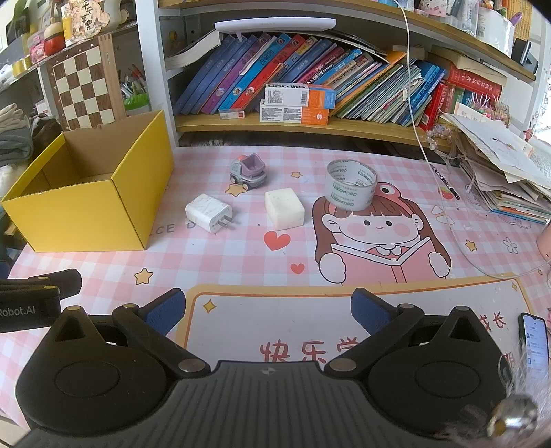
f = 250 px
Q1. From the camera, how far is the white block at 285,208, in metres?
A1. ~0.340 metres.

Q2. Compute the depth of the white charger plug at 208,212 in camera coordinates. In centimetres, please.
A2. ~33.5 centimetres.

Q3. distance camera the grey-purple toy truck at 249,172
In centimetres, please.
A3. ~39.2 centimetres.

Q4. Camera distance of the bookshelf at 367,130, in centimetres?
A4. ~51.5 centimetres.

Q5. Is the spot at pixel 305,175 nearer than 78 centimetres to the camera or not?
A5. Yes.

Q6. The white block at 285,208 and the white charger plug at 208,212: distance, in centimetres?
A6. ~10.2 centimetres.

